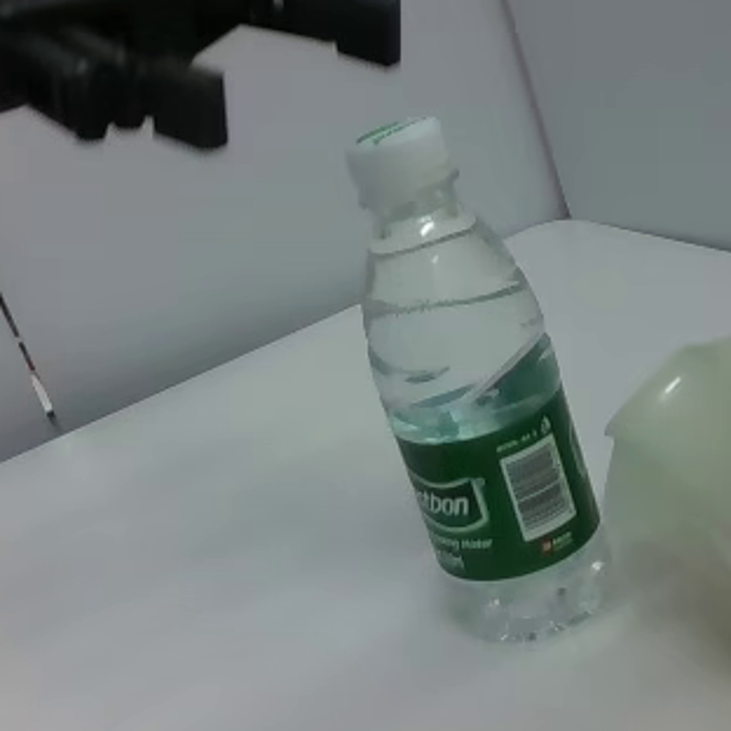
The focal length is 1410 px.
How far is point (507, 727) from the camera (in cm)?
44.6
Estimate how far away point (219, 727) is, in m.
0.493
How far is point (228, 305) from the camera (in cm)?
87.0
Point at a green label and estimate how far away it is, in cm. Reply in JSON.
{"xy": [504, 497], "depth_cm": 45.9}
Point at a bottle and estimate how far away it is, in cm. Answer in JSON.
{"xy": [462, 352], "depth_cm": 44.6}
